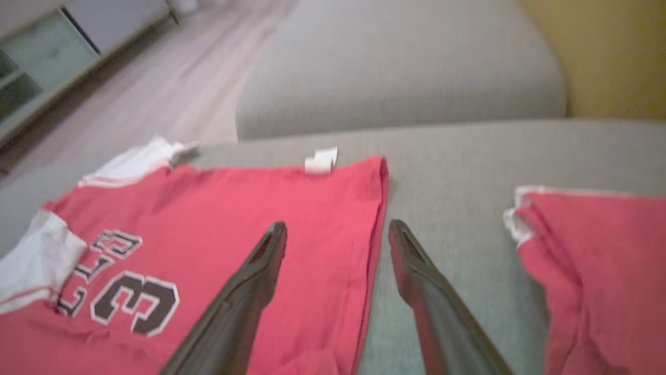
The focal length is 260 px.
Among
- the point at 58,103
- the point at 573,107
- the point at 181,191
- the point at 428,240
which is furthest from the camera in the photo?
the point at 58,103

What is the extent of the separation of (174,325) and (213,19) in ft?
9.115

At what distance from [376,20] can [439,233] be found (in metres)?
0.467

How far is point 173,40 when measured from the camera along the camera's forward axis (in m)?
2.055

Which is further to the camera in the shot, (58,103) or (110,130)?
(58,103)

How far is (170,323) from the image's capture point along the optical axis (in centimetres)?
18.3

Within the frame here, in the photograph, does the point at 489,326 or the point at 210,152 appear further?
the point at 210,152

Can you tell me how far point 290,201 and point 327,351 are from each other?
5.03 inches

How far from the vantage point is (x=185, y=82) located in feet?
4.791

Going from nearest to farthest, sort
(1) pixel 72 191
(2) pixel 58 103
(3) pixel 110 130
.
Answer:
(1) pixel 72 191 < (3) pixel 110 130 < (2) pixel 58 103

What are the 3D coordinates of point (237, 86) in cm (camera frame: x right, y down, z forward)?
(-48.0, -60.8, 127.2)

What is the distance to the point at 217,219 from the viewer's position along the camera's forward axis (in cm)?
23.6

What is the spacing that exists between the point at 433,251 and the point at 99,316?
26.6 cm

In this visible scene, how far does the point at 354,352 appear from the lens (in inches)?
5.75

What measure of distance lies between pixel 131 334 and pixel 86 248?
0.134 meters

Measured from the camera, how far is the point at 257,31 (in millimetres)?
1701

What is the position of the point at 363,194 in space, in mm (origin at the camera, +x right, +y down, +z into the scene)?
(26, -12, 219)

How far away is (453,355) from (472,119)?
15.59 inches

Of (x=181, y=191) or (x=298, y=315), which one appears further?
(x=181, y=191)

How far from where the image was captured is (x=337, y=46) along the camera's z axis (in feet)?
1.483

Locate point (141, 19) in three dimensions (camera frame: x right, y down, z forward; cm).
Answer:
(-155.3, -152.9, 198.3)

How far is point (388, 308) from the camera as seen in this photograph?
0.161 m

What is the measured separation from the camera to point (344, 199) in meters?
0.222
